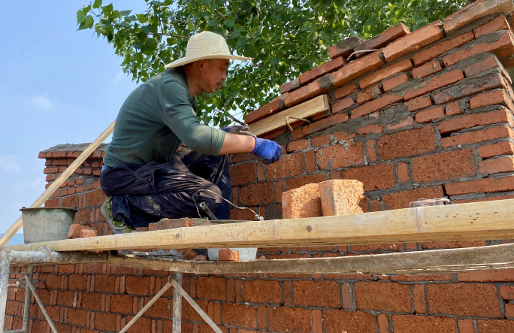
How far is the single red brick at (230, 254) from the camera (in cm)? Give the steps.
Edge pixels: (218, 254), (239, 254)
True size ≈ 12.8 cm
Size in pixels = 239 - 218 = 21 px
Focal length ≈ 410 px
Distance = focal length * true size / size in pixels = 410 * 12.8 / 21 = 249.9 cm
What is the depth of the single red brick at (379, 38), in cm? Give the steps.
Edge pixels: (355, 50), (404, 24)
True size ≈ 33.9 cm
Size in pixels = sqrt((404 - 355)^2 + (50 - 24)^2) = 55 px
Distance = focal length * true size / size in pixels = 410 * 33.9 / 55 = 252.7 cm
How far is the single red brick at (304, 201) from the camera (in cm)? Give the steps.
Edge pixels: (281, 201), (320, 201)
True size ≈ 17.6 cm
Size in pixels = 320 - 281 = 39 px
Distance = focal length * true size / size in pixels = 410 * 17.6 / 39 = 185.0 cm
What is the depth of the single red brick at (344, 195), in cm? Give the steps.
Edge pixels: (319, 197), (363, 197)
True size ≈ 19.0 cm
Size in pixels = 363 - 319 = 44 px
Distance = focal length * true size / size in pixels = 410 * 19.0 / 44 = 177.0 cm
